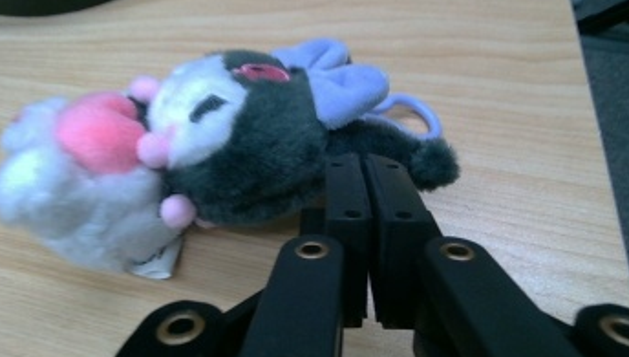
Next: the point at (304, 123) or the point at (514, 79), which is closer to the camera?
Going with the point at (304, 123).
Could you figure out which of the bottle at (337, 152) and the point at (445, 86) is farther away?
I'd need a view that shows the bottle, and this one doesn't.
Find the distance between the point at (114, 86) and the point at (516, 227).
It comes to 19.2 centimetres.
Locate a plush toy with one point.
(180, 162)
